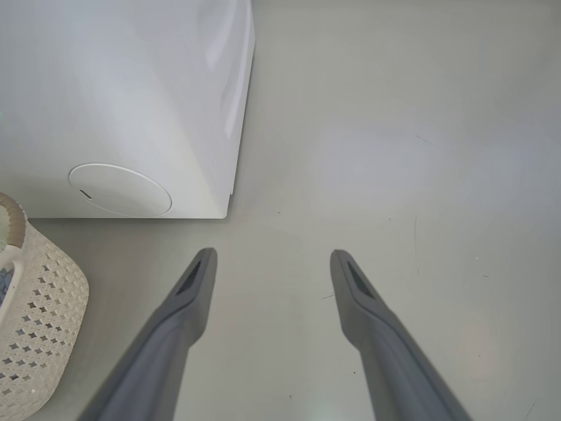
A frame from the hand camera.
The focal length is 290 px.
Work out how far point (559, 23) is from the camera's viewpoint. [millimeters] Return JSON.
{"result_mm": 579}
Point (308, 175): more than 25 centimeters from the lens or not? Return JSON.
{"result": true}
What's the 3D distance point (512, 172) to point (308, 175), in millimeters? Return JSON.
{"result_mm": 278}
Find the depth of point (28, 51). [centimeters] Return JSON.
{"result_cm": 16.9}
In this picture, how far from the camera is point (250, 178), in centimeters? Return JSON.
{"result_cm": 41.7}
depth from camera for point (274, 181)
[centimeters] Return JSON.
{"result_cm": 41.2}
